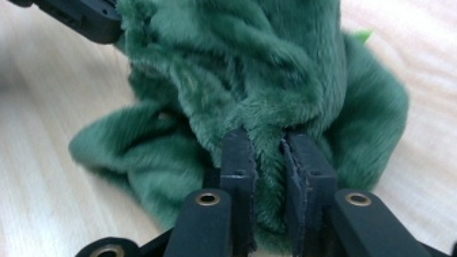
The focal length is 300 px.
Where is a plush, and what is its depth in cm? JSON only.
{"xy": [248, 61], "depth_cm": 10.4}
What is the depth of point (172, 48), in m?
0.124
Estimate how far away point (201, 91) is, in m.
0.109
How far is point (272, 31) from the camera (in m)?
0.104
